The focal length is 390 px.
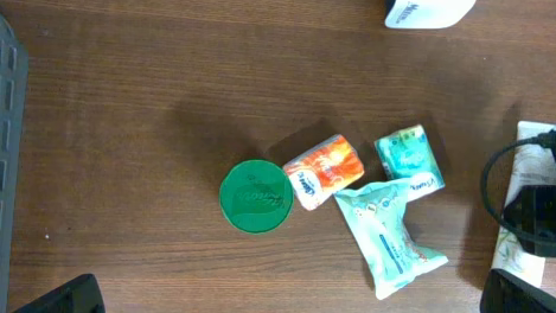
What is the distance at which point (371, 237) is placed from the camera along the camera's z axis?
400mm

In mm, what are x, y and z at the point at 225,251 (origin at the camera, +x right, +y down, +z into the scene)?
(-56, 103, 420)

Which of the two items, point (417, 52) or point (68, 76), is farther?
point (417, 52)

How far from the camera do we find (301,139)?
17.02 inches

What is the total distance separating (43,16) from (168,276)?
1.002 feet

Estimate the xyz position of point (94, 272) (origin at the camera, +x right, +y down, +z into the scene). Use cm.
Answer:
(-19.0, 12.0, 40.7)

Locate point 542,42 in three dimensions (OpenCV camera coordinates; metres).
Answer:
(0.332, -0.144, 0.464)

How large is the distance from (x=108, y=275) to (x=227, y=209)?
0.554ft

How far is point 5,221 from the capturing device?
0.38m

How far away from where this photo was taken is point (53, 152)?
40.9cm

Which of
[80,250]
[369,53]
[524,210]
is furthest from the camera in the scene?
[369,53]

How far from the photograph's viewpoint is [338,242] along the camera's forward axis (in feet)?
1.41

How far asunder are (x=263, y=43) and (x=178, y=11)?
0.324ft

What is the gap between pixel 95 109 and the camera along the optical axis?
41.4 cm

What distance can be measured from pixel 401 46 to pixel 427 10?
5.1 cm

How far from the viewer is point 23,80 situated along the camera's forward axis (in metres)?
0.40

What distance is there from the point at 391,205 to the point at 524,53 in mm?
269

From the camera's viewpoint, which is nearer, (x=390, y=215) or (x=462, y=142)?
(x=390, y=215)

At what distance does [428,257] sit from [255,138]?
0.737ft

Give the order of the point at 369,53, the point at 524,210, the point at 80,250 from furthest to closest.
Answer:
the point at 369,53, the point at 80,250, the point at 524,210

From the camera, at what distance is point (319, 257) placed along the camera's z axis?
428 millimetres

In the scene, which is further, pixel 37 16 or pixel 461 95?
pixel 461 95

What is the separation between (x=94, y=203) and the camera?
0.41 metres
